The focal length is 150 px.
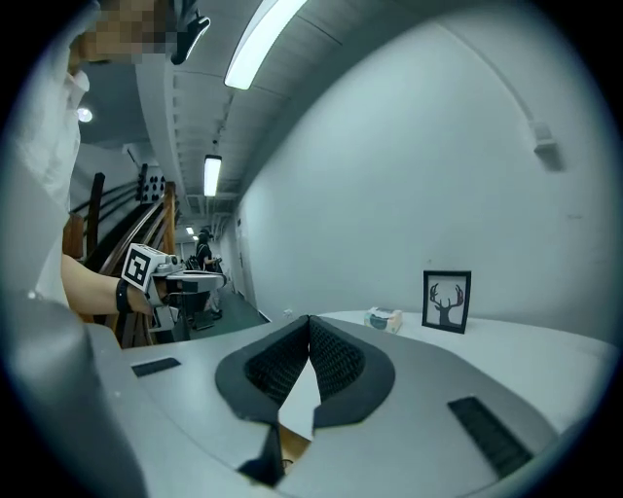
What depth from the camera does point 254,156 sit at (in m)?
1.949

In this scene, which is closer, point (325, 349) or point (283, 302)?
point (325, 349)

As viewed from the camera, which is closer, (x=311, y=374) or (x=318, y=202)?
(x=311, y=374)

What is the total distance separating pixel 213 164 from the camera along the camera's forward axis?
1.527 m

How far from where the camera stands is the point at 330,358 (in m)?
0.080

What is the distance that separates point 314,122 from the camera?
2.964 feet

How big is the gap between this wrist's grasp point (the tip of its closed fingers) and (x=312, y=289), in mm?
1038

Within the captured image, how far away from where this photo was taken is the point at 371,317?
0.477 metres

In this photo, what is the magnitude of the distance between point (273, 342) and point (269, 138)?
6.722 feet

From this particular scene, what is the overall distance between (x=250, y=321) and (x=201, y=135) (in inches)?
111.05

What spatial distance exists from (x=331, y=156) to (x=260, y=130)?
136.4cm

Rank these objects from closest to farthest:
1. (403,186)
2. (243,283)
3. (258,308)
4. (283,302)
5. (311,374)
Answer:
(311,374) < (403,186) < (283,302) < (258,308) < (243,283)

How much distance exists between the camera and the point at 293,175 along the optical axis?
46.69 inches

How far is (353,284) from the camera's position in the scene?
0.792 meters

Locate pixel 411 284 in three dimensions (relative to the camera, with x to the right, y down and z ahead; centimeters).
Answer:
(43.1, 16.8, 54.1)

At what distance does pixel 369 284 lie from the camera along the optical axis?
2.332 feet

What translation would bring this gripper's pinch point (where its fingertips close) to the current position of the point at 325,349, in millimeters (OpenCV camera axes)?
(18, 17, -21)

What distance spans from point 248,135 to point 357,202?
70.50 inches

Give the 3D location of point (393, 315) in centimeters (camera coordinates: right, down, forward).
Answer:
(29.2, 24.6, 44.2)

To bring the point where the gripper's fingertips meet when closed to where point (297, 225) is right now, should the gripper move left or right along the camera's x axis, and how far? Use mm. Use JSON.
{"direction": "left", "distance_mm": 92}

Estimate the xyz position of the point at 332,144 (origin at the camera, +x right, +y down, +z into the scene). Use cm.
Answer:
(14.3, -62.8, 80.9)

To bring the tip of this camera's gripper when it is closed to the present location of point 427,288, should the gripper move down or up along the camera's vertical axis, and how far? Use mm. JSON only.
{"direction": "down", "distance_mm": 93}

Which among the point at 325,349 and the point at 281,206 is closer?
the point at 325,349

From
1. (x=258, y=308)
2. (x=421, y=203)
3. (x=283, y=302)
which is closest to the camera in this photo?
(x=421, y=203)

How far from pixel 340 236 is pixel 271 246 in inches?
40.52

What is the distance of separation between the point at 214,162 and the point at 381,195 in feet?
6.262

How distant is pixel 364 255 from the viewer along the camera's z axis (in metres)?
0.724
